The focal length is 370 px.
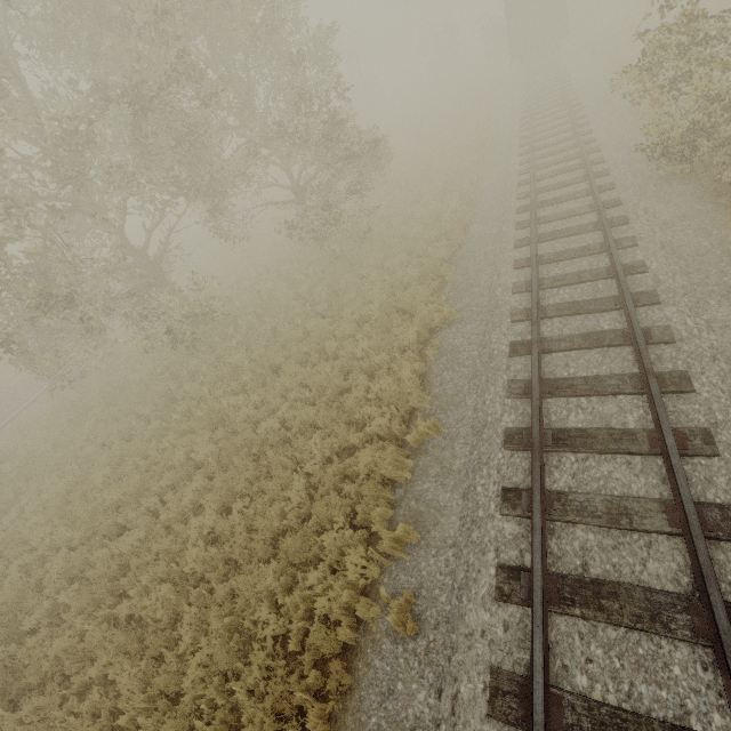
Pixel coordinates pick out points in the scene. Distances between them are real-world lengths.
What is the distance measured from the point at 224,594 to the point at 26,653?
437 centimetres

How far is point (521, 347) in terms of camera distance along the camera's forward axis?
6.98m

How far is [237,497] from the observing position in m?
7.38

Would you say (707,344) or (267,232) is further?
(267,232)

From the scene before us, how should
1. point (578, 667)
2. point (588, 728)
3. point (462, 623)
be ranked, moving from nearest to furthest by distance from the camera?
point (588, 728)
point (578, 667)
point (462, 623)

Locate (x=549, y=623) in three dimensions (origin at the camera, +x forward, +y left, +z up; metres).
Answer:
(3.98, -2.01, -2.81)

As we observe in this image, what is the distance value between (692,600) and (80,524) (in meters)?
11.6

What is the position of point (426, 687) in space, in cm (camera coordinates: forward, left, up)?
(412, -69, -363)

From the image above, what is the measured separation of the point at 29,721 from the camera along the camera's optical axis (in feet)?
20.0

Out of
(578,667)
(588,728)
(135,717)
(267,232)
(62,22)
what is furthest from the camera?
(267,232)

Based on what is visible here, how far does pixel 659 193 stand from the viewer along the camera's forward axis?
9164mm

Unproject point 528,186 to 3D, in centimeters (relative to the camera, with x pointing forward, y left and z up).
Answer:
(1210, -539, 592)

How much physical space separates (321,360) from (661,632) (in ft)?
27.0

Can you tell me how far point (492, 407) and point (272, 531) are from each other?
15.4 ft

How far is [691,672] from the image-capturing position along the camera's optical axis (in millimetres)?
3348

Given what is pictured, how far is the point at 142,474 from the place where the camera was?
31.8 ft

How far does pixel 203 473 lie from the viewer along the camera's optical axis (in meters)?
8.99

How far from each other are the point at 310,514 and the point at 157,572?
3224 millimetres

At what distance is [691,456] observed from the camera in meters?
4.58

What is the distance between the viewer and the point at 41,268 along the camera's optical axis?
31.4 feet

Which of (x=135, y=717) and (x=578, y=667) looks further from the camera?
(x=135, y=717)

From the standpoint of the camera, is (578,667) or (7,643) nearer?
(578,667)

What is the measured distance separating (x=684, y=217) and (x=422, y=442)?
783cm
